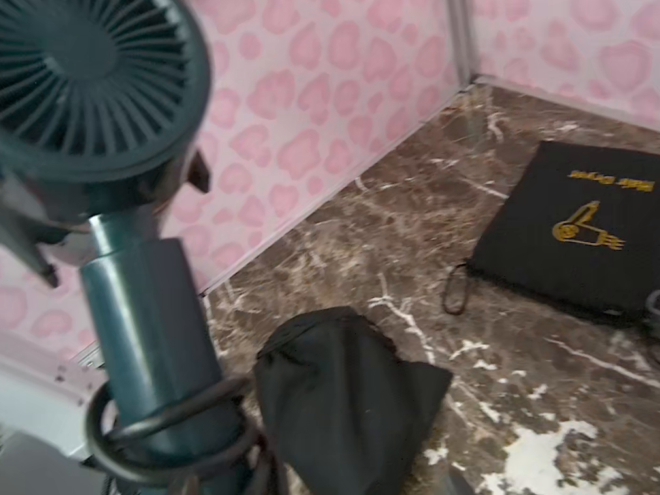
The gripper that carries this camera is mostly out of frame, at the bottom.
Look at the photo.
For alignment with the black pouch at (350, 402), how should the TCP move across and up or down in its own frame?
right: 3 cm, down: 23 cm
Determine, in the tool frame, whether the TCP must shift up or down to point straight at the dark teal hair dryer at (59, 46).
up
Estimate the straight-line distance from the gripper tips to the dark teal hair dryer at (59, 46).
12 cm
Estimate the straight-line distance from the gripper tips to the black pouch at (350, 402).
35 cm
